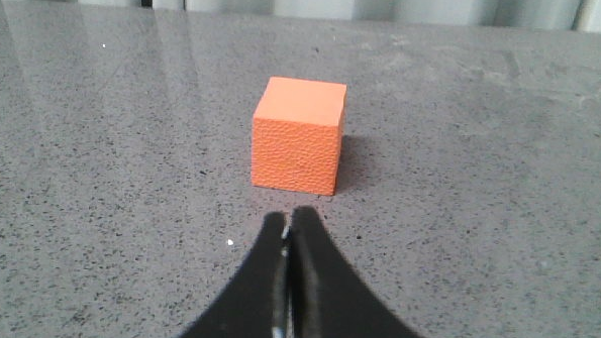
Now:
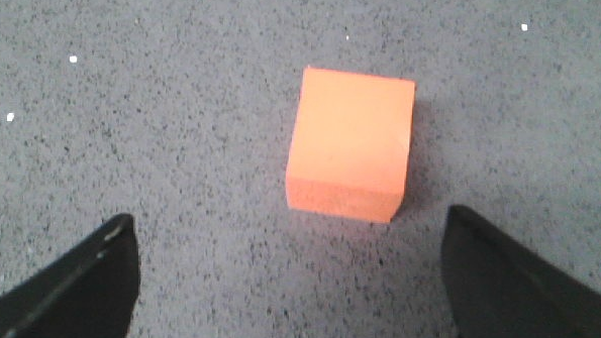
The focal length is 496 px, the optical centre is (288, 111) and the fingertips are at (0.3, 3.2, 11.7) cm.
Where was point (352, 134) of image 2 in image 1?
[302, 101]
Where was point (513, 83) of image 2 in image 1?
[425, 132]
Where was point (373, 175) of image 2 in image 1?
[316, 117]
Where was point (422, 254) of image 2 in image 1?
[359, 213]
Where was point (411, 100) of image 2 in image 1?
[343, 91]
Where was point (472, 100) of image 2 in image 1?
[395, 138]
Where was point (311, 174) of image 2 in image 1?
[272, 115]
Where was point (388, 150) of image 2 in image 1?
[327, 109]
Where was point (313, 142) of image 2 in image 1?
[274, 103]
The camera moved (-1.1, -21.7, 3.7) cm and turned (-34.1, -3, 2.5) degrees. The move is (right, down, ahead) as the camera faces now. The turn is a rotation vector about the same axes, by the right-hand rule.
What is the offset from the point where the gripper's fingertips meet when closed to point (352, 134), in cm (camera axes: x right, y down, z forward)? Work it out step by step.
In image 1: (302, 101)
Lens distortion: small
Corrected for the turn = (302, 101) rotated by (34.1, 3, -2.5) degrees = (327, -242)
Parallax in y = -242 - 134 = -376 px
Pixels from centre = -242 - 111 = -353 px
Depth = (focal length * move down - pixels from centre * move ahead) / parallax = (496 * (-21.7) - (-353) * 3.7) / (-376) = (-10763.2 - (-1306.1)) / (-376) = -9457.1 / (-376) = 25.2 cm
Right of the camera = (x - centre x) * depth / focal length = (352 - 288) * 25.2 / 496 = 3.3 cm
Down from the camera = (y - centre y) * depth / focal length = (134 - 111) * 25.2 / 496 = 1.2 cm
Offset = (right, down, depth) - fingertips = (3.3, 1.2, 25.2) - (0.3, 3.2, 11.7) = (3.0, -2.0, 13.5) cm
Between the fingers? no
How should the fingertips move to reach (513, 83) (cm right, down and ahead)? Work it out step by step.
In image 1: (425, 132)
Lens distortion: small
Corrected for the turn = (425, 132) rotated by (34.1, 3, -2.5) degrees = (475, -206)
Parallax in y = -206 - 83 = -289 px
Pixels from centre = -206 - 111 = -317 px
Depth = (focal length * move down - pixels from centre * move ahead) / parallax = (496 * (-21.7) - (-317) * 3.7) / (-289) = (-10763.2 - (-1172.9)) / (-289) = -9590.3 / (-289) = 33.2 cm
Right of the camera = (x - centre x) * depth / focal length = (513 - 288) * 33.2 / 496 = 15.1 cm
Down from the camera = (y - centre y) * depth / focal length = (83 - 111) * 33.2 / 496 = -1.9 cm
Offset = (right, down, depth) - fingertips = (15.1, -1.9, 33.2) - (0.3, 3.2, 11.7) = (14.8, -5.1, 21.5) cm
Between the fingers? no
